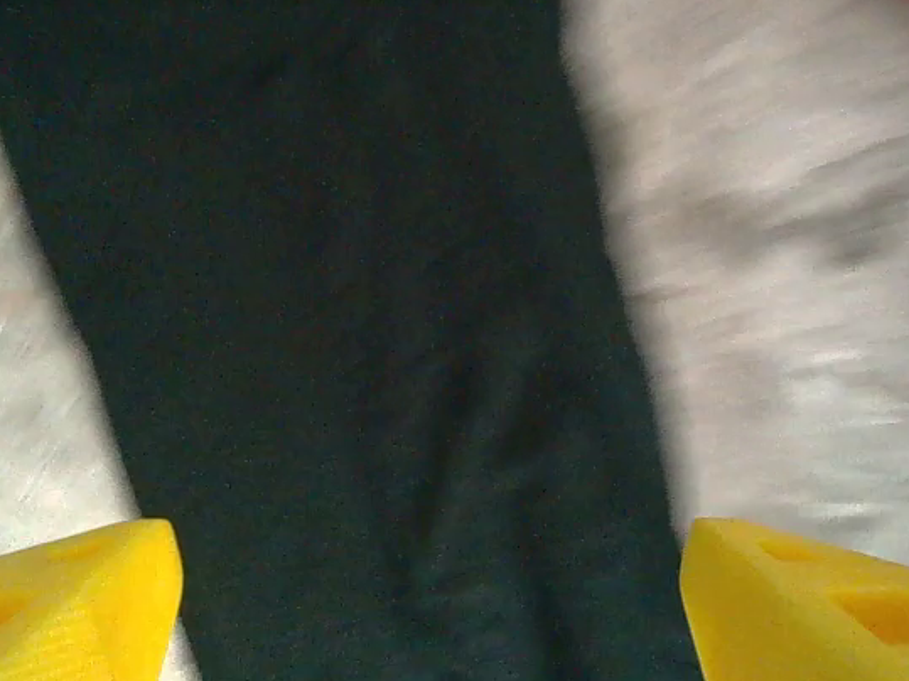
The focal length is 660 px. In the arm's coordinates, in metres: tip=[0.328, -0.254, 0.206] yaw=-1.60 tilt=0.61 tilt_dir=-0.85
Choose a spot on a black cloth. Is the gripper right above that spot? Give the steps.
Black cloth: pixel (289, 122)
Going straight down, the gripper lands at: (217, 382)
Offset right in the picture: about 0.029 m
Offset up in the picture: about 0.101 m
Picture right, in the arm's axes = (cos(yaw), sin(yaw)) = (cos(-1.60), sin(-1.60)) = (-0.029, -1.000)
Picture up, in the arm's axes = (-sin(yaw), cos(yaw)) = (1.000, -0.029)
Move = offset right * picture right + offset up * picture up = 0.029 * (-0.029, -1.000) + 0.101 * (1.000, -0.029) = (0.100, -0.032) m
Goal = tip + move = (0.328, -0.254) + (0.100, -0.032) = (0.428, -0.286) m
Distance to move = sqrt(0.100^2 + (-0.032)^2) = 0.105 m
Lined up (within 0.02 m)? 0.105 >= 0.02, so no
